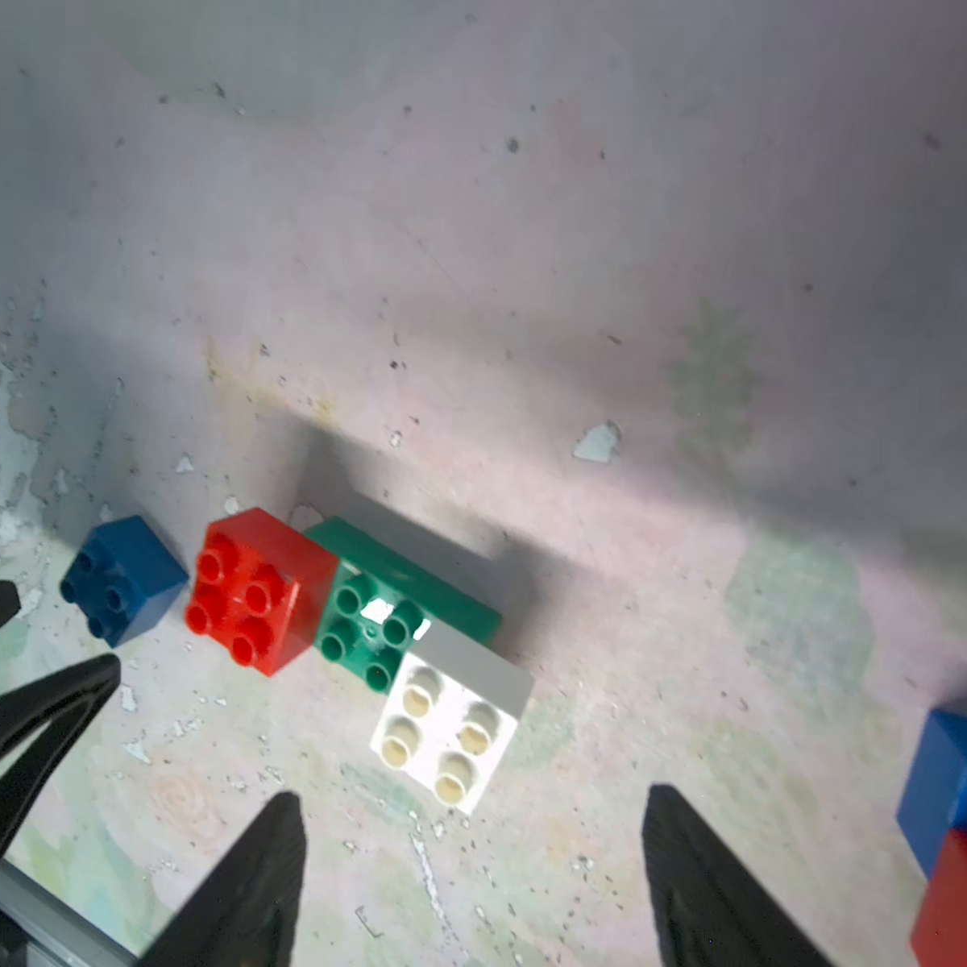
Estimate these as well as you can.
**How far left or right should I steer the arm to line up with the green brick at pixel [358, 639]?**
3.0 centimeters left.

**How far does the hand have to reach forward to get level with the blue brick at pixel [126, 578]?**
9.7 centimeters.

**From fingertips to the red lego brick at pixel [261, 572], what's the distance?**
7.9 centimeters.

**Left or right of the gripper: the blue brick at pixel [126, 578]?**
Left.

**Robot self-check: advance 4 centimeters in gripper direction; still short of the green brick at pixel [358, 639]?**
Yes.

